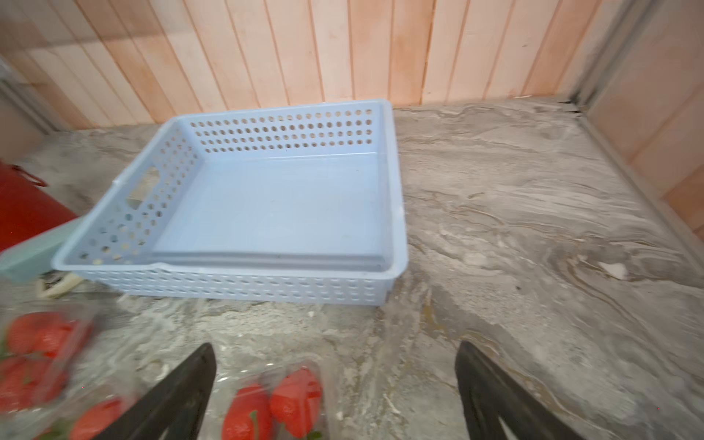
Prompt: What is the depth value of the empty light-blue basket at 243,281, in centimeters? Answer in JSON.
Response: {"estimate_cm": 24.6}

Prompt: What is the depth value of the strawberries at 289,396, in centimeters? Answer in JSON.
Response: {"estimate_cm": 20.0}

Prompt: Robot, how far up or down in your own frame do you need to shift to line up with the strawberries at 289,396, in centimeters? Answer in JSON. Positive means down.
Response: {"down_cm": 12.2}

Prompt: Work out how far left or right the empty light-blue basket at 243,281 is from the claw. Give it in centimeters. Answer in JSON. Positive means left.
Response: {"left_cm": 9.6}

